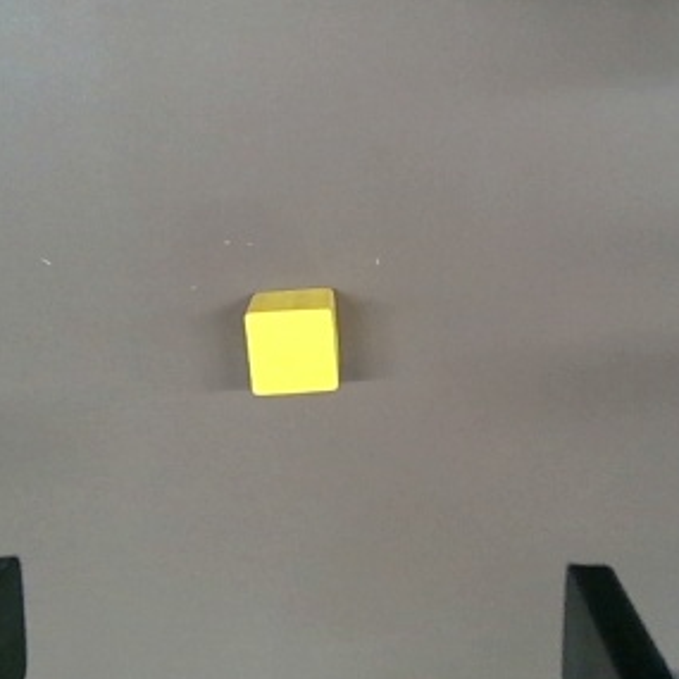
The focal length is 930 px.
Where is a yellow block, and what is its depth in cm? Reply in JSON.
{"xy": [291, 325], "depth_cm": 51.3}
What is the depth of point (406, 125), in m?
0.547
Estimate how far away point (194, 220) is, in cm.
55.6
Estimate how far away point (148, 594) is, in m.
0.604
